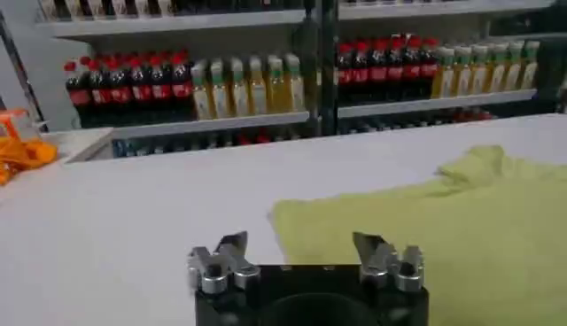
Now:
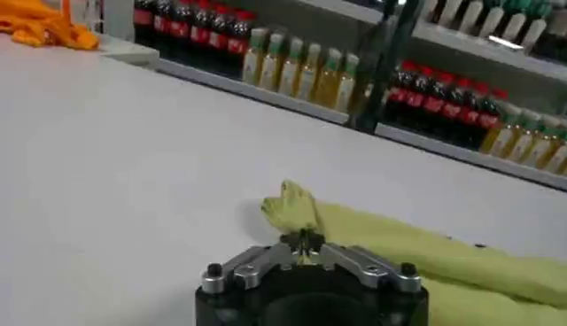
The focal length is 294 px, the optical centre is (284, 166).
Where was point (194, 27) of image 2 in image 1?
[135, 87]
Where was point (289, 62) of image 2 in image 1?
[236, 85]
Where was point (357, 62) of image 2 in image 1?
[298, 61]
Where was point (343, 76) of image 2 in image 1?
[290, 79]
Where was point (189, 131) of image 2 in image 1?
[194, 215]
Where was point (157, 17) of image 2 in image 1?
[94, 91]
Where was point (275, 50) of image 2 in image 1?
[219, 80]
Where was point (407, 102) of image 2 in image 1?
[356, 80]
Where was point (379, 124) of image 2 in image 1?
[339, 108]
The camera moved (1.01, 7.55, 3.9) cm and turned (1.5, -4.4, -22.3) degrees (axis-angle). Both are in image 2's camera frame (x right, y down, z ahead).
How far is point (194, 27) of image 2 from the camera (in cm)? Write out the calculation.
In image 1: (135, 87)
Lens distortion: small
With the camera's turn undone = (135, 87) rotated by (-1.5, 4.4, 22.3) degrees = (200, 53)
Parallax in y = 53 - 27 = 26 px
Pixels from centre = 53 - 166 = -113 px
Depth = (focal length · move down - pixels from centre · move ahead) / parallax = (294 · 7.55 - (-113) · 3.9) / 26 = (2219.7 - (-440.7)) / 26 = 2660.4 / 26 = 102.3 cm
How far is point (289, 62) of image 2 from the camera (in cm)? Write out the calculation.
In image 1: (236, 85)
Lens distortion: small
With the camera's turn undone = (236, 85) rotated by (-1.5, 4.4, 22.3) degrees = (291, 86)
Parallax in y = 86 - 62 = 24 px
Pixels from centre = 86 - 166 = -80 px
Depth = (focal length · move down - pixels from centre · move ahead) / parallax = (294 · 7.55 - (-80) · 3.9) / 24 = (2219.7 - (-312)) / 24 = 2531.7 / 24 = 105.5 cm
